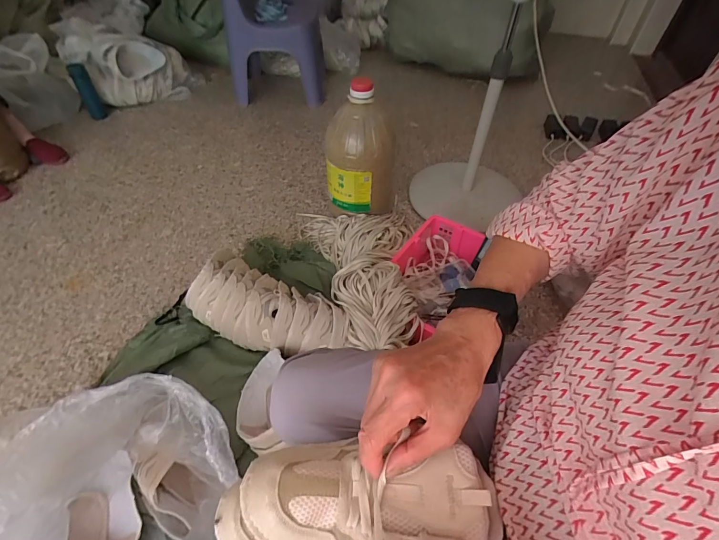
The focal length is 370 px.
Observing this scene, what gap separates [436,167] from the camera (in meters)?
1.655

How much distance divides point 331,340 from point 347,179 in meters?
0.518

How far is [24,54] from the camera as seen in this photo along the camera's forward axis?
4.054 ft

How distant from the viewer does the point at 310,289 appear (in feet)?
3.285

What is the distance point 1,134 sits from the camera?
1.124 m

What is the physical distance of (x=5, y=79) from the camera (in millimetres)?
1218

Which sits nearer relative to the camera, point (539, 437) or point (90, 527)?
point (539, 437)

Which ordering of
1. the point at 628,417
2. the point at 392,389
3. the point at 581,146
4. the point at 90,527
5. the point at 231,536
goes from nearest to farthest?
the point at 628,417 → the point at 392,389 → the point at 231,536 → the point at 90,527 → the point at 581,146

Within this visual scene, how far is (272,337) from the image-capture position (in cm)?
81.5

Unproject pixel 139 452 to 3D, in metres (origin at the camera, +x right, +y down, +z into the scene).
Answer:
(-0.355, 0.296, 0.599)

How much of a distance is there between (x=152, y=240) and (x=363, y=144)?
27.61 inches

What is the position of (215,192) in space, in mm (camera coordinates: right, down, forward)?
(-494, -268, 1271)

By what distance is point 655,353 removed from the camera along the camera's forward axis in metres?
0.234

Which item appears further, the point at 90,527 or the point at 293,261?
the point at 293,261

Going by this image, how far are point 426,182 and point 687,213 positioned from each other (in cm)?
124.8

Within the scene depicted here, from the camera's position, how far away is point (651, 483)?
0.208 metres

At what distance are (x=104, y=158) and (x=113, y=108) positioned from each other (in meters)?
0.268

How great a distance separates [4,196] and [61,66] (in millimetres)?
490

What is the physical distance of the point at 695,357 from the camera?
213 millimetres

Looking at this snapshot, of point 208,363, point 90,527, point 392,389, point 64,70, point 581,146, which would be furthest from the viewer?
point 581,146

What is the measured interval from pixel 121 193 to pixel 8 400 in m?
0.683

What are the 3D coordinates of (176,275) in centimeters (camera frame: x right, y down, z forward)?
(-51.0, 1.5, 103.2)

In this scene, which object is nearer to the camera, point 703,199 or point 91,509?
point 703,199
